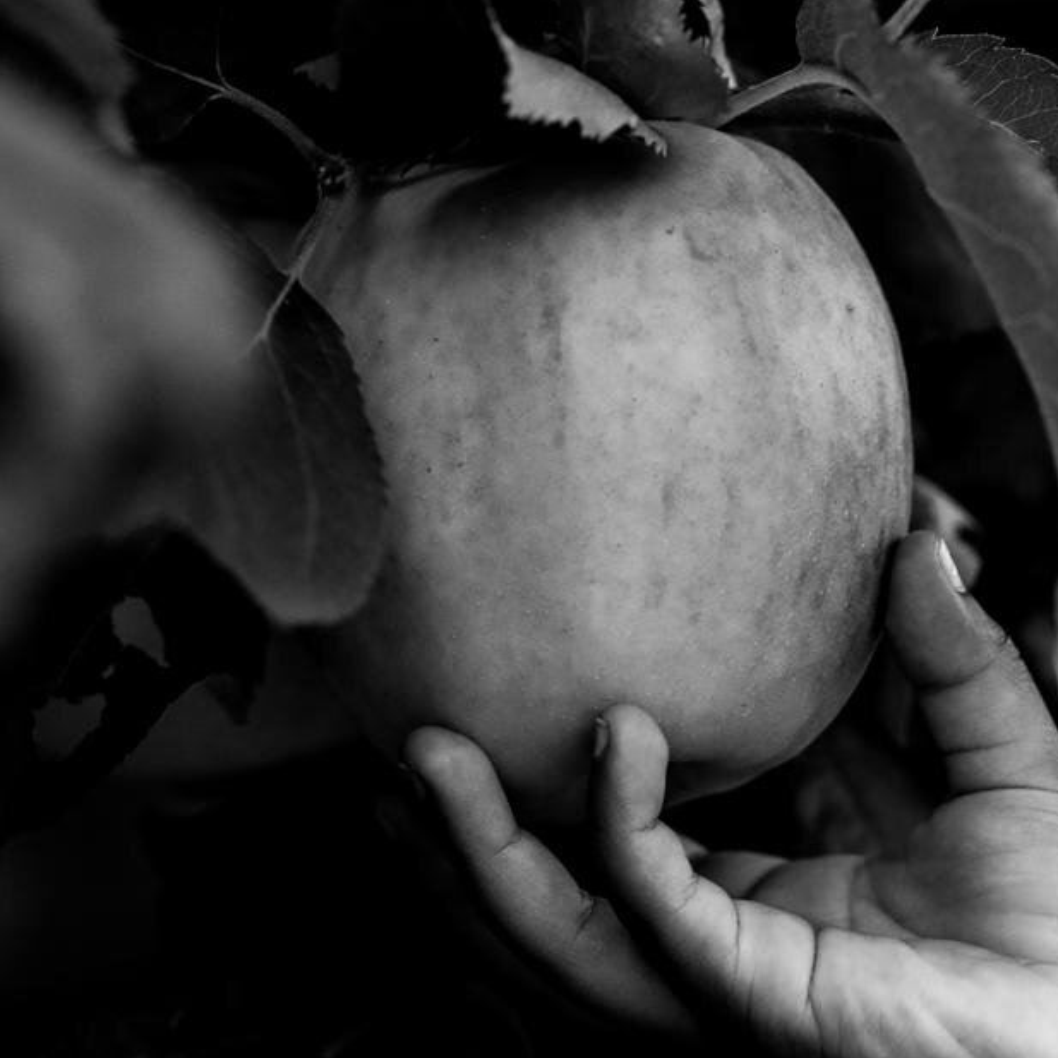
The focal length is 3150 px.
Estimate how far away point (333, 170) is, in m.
0.382
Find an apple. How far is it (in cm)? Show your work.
Location: (616, 455)
Edge pixels: (577, 817), (604, 153)
Size in pixels = √((604 - 577)² + (817 - 153)²) = 665 px
Physical size ≈ 7.7 cm
Distance = focal length · physical size / size in pixels = 3150 · 7.7 / 665 = 36.5 cm
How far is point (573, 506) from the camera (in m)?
0.357
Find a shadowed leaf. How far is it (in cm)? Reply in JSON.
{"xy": [1051, 287], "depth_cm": 33.4}
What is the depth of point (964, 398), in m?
0.469
